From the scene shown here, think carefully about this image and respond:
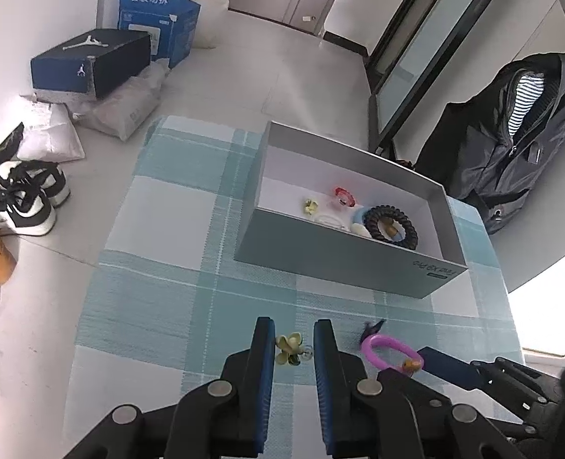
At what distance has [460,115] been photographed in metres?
0.540

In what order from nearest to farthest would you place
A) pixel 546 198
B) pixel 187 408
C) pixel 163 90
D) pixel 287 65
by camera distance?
pixel 187 408, pixel 546 198, pixel 163 90, pixel 287 65

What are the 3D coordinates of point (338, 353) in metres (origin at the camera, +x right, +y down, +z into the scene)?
(0.018, 0.040, 0.093)

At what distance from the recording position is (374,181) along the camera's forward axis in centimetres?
28.4

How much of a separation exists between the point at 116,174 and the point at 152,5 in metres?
0.731

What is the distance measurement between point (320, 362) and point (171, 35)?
1.292 m

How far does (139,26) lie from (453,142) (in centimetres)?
119.3

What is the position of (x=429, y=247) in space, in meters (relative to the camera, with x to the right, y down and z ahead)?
(0.142, 0.015, 0.276)

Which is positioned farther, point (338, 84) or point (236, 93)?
point (338, 84)

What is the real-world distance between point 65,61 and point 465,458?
98.5 cm

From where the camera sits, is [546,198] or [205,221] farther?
[546,198]

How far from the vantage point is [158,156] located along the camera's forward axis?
0.862ft

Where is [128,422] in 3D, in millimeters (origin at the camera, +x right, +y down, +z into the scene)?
(-39, 47, 60)

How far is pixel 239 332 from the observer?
7.87 inches

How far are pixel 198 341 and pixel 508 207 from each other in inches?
21.90

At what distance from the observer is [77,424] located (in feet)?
0.415

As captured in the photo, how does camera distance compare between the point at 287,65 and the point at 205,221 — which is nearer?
the point at 205,221

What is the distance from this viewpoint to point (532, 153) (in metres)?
0.396

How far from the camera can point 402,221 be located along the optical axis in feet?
0.954

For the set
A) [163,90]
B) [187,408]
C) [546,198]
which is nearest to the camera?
[187,408]

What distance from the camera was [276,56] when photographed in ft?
5.059

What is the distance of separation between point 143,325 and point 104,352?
32mm

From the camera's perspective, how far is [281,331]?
211 mm
